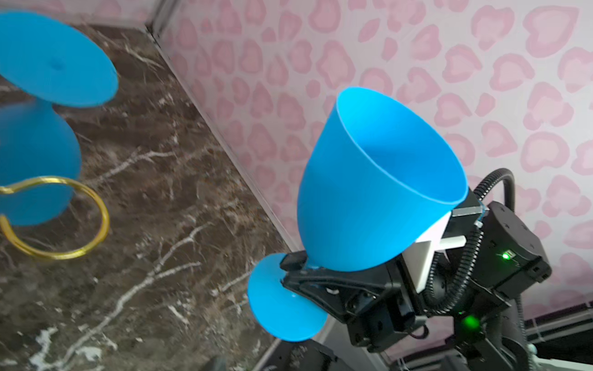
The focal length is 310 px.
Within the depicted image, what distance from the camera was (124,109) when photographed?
64.5 cm

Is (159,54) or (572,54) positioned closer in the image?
(572,54)

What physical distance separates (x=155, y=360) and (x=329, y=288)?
35.0cm

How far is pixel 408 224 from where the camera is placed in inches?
5.94

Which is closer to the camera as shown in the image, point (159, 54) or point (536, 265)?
point (536, 265)

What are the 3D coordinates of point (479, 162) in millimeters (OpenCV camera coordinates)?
(354, -40, 552)

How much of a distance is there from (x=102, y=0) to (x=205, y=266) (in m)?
0.57

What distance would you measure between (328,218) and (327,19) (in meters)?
0.57

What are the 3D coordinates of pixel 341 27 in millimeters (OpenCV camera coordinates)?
(93, -296, 621)

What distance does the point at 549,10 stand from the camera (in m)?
0.44

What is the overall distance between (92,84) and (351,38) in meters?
0.49

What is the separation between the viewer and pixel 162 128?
0.68 m

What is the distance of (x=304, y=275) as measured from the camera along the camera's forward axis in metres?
0.23

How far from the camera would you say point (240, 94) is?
31.35 inches

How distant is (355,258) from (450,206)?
6.3cm

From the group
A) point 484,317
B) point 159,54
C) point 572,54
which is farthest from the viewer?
point 159,54

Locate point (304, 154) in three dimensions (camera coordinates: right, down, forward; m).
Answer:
(0.024, -0.069, 0.751)

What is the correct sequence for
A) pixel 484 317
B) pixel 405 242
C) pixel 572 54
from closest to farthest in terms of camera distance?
pixel 405 242 → pixel 484 317 → pixel 572 54

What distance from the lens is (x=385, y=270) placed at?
235 millimetres

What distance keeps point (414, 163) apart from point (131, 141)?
1.882 ft

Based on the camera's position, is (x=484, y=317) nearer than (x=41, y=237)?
Yes

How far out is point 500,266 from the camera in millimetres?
248

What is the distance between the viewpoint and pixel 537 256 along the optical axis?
0.24m
